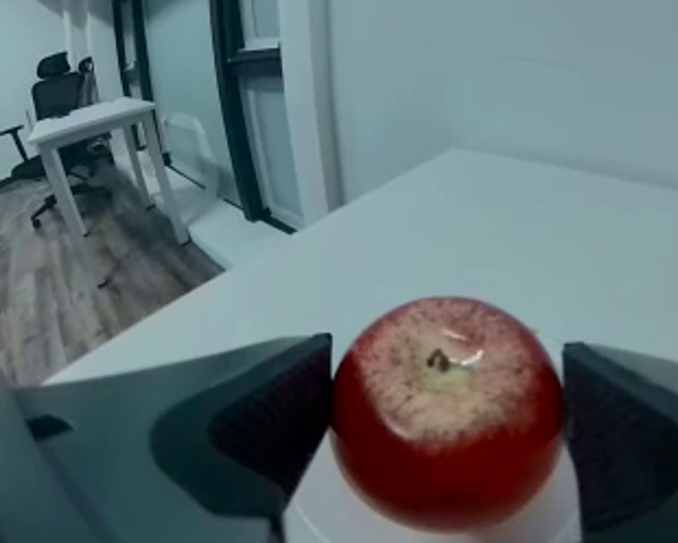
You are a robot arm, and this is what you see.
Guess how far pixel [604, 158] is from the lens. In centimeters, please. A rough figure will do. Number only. 33
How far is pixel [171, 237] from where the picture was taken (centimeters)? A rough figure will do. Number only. 206
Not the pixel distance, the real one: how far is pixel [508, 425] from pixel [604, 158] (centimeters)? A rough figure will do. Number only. 44
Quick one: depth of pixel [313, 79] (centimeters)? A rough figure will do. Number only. 62
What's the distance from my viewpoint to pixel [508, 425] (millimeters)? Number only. 74
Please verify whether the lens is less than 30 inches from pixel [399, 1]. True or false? True.
